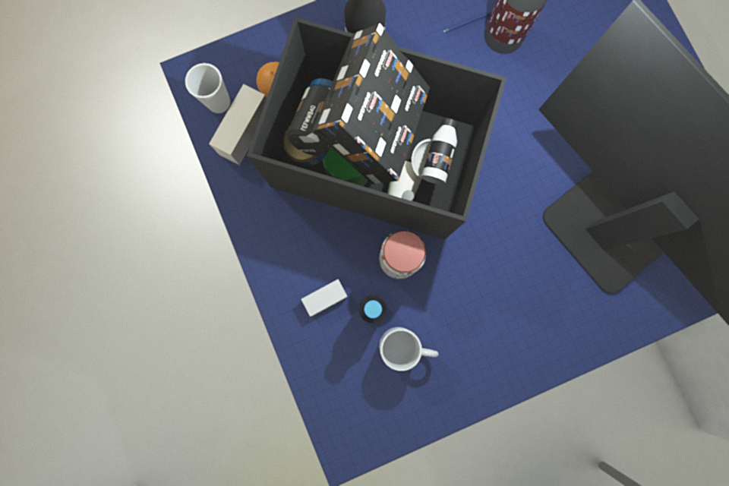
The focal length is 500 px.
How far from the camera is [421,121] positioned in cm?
107.1

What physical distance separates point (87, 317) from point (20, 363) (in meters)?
0.266

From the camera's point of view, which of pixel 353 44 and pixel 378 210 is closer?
pixel 353 44

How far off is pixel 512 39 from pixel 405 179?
373mm

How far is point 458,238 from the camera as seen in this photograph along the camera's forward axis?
1.041 meters

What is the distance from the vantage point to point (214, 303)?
1.737 m

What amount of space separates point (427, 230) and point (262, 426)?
3.433ft

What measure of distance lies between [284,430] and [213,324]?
1.411 ft

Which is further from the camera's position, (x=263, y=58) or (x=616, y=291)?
(x=263, y=58)

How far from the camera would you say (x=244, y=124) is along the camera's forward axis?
99.9 cm

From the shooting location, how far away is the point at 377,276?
3.383ft

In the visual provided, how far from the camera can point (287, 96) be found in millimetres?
947

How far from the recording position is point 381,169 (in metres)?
0.838

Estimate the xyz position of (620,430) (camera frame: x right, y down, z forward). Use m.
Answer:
(0.856, 0.630, 1.680)

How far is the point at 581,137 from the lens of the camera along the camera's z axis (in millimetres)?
881

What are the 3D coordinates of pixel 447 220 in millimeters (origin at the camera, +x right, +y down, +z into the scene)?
(142, -38, 858)

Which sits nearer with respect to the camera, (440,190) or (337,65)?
(337,65)

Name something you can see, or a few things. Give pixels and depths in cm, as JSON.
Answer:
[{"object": "monitor", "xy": [645, 160], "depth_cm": 77.9}, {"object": "pen", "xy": [468, 21], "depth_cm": 109.6}]
